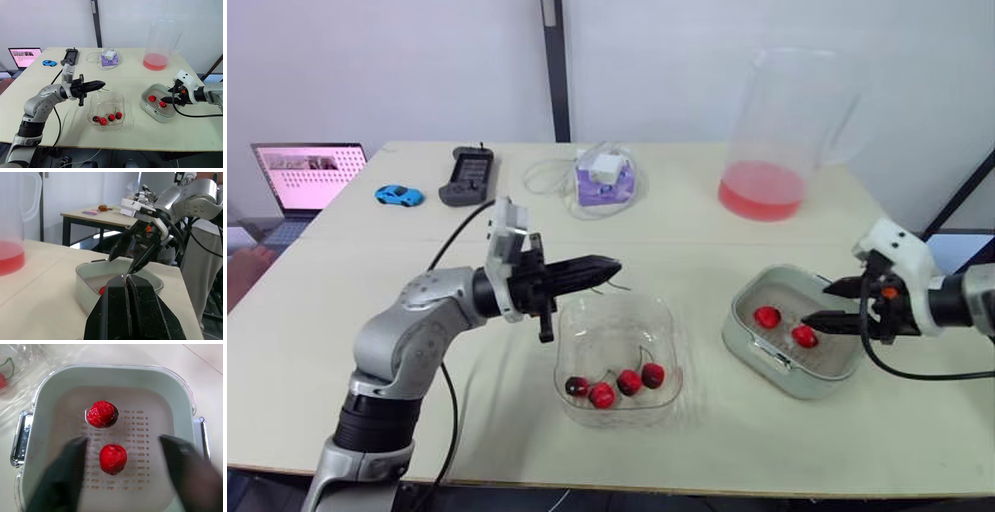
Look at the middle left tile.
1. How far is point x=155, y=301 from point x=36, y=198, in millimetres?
Roughly 528 mm
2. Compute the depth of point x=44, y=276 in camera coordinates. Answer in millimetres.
Roughly 489 mm
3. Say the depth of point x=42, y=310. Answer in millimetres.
Roughly 357 mm
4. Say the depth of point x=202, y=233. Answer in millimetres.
Roughly 953 mm
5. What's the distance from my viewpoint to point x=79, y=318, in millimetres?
Roughly 348 mm
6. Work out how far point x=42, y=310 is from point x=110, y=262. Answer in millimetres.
Roughly 176 mm
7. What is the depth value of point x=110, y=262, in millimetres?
Roughly 419 mm
